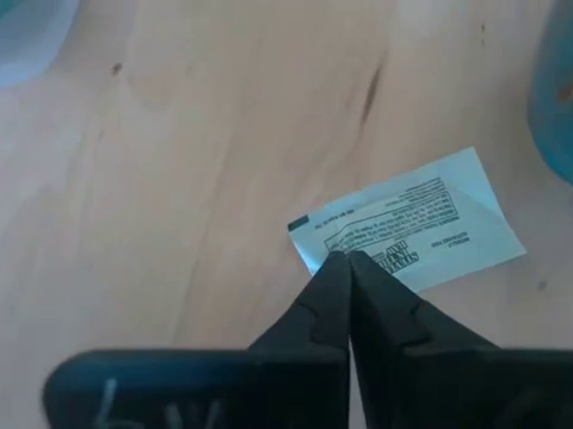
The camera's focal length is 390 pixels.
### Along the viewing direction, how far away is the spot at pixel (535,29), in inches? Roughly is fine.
5 in

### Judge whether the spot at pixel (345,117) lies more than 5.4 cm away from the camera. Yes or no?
Yes

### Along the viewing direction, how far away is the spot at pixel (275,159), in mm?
123 mm

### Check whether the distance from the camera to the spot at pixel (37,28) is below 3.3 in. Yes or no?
No

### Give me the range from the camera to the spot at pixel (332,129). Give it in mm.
126 mm

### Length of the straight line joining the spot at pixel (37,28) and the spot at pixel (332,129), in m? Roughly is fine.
0.11 m

